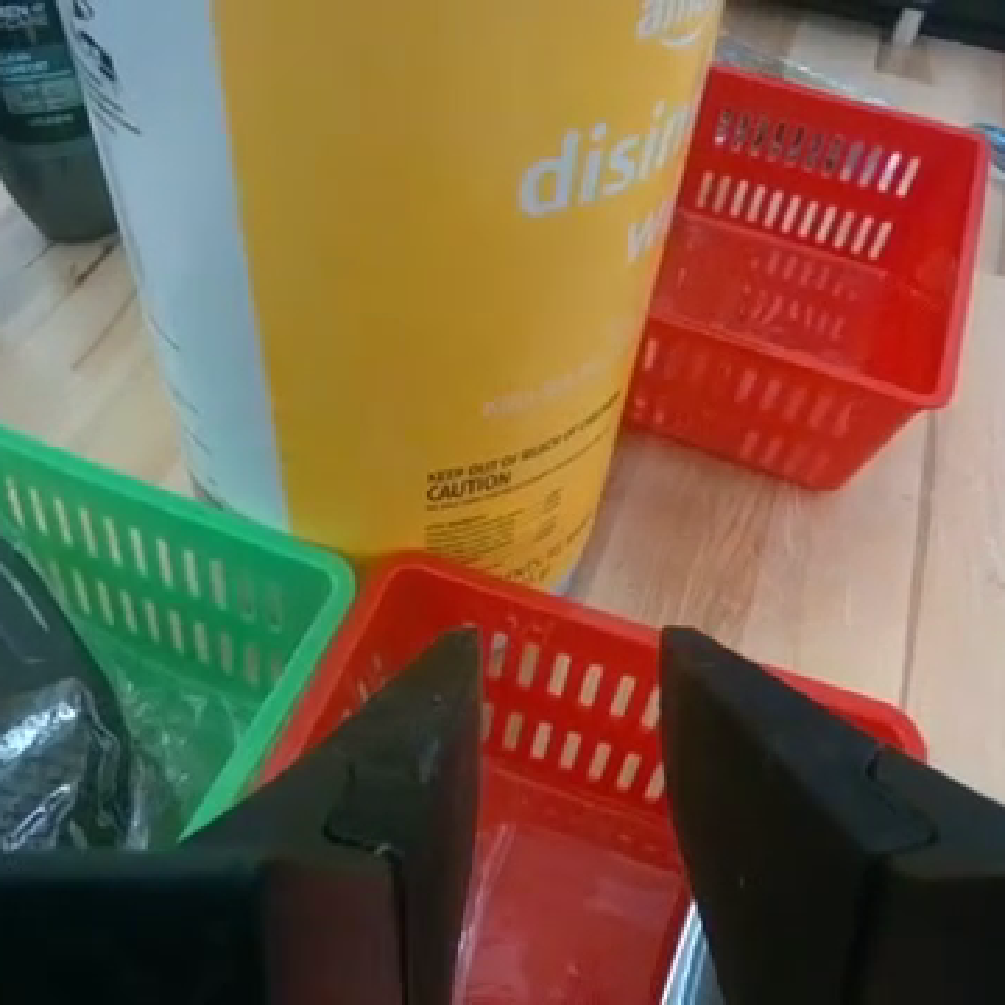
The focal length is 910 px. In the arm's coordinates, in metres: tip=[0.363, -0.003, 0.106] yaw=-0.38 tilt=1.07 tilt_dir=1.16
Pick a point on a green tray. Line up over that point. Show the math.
Green tray: at (205, 601)
Going straight down, the gripper lands at: (519, 950)
Gap right in the picture ~ -0.076 m
Gap up in the picture ~ 0.067 m
Picture right, in the arm's axes = (cos(yaw), sin(yaw)) = (cos(-0.38), sin(-0.38)) = (0.929, -0.371)
Picture up, in the arm's axes = (-sin(yaw), cos(yaw)) = (0.371, 0.929)
Move = gap right * picture right + gap up * picture up = -0.076 * (0.929, -0.371) + 0.067 * (0.371, 0.929) = (-0.046, 0.090) m
New position = tip + move = (0.363, -0.003) + (-0.046, 0.090) = (0.317, 0.087) m
Length of the move = sqrt((-0.046)**2 + 0.090**2) = 0.101 m
Lined up to begin with (within 0.02 m)? 0.101 >= 0.02, so no
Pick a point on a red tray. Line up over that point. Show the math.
Red tray: at (579, 894)
Going straight down, the gripper lands at: (519, 950)
Gap right in the picture ~ 0.014 m
Gap up in the picture ~ 0.012 m
Picture right, in the arm's axes = (cos(yaw), sin(yaw)) = (cos(-0.38), sin(-0.38)) = (0.929, -0.371)
Picture up, in the arm's axes = (-sin(yaw), cos(yaw)) = (0.371, 0.929)
Move = gap right * picture right + gap up * picture up = 0.014 * (0.929, -0.371) + 0.012 * (0.371, 0.929) = (0.017, 0.006) m
New position = tip + move = (0.363, -0.003) + (0.017, 0.006) = (0.380, 0.003) m
Length of the move = sqrt(0.017**2 + 0.006**2) = 0.018 m
Lined up to begin with (within 0.02 m)? 0.018 < 0.02, so yes
